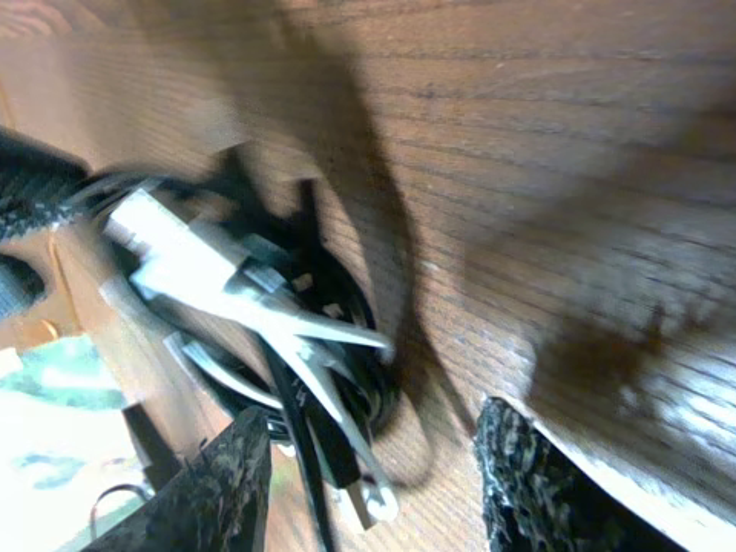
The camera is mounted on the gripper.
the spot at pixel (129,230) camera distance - 12 cm
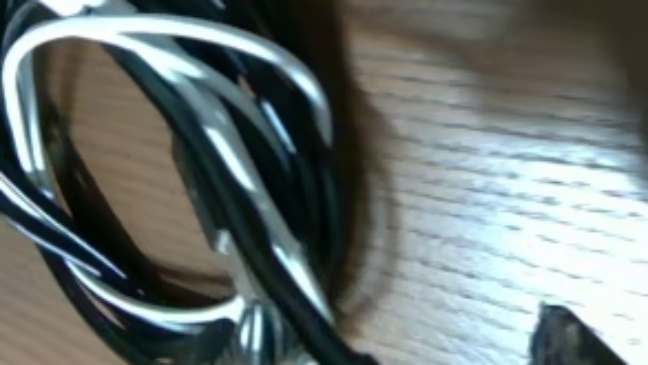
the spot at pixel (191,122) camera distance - 13 cm
